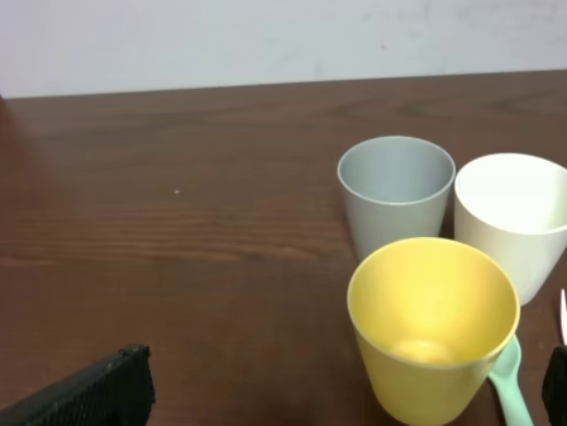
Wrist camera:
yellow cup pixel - (433, 326)
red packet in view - NO
